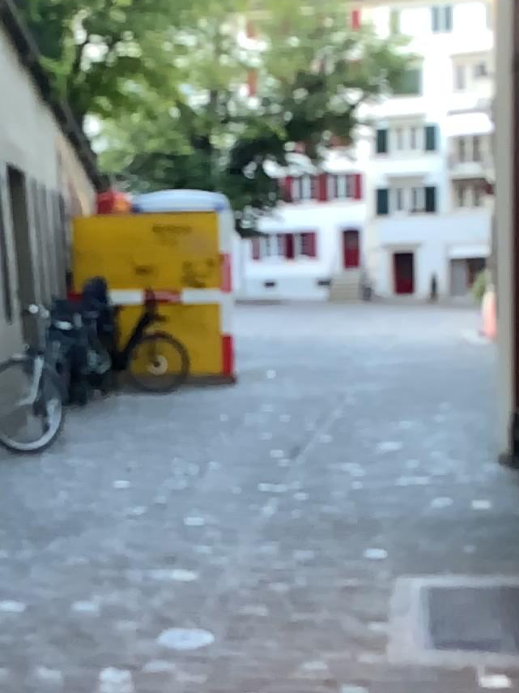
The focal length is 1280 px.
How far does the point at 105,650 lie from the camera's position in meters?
4.19

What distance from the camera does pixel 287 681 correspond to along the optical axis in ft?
12.8

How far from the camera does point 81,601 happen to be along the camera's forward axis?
4.75 meters

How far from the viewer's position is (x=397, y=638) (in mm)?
4280
